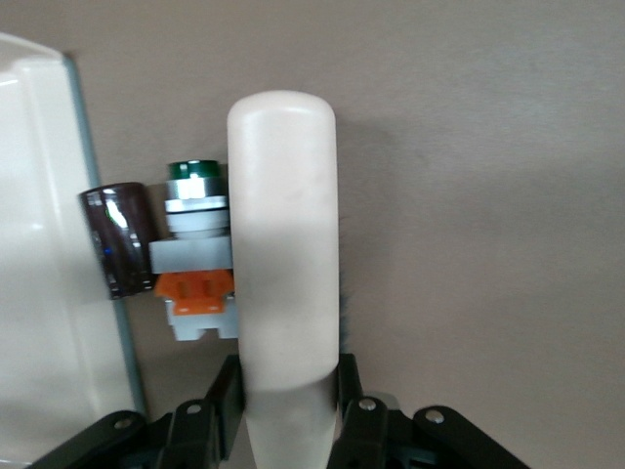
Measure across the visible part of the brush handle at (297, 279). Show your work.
True span: about 3.7 cm
Edge pixels: (236, 281), (338, 278)
Span in the image = sqrt((338 - 236)^2 + (281 - 278)^2) = 102 px
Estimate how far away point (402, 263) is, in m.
0.187
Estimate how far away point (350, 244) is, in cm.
18.8
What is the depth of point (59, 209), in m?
0.196
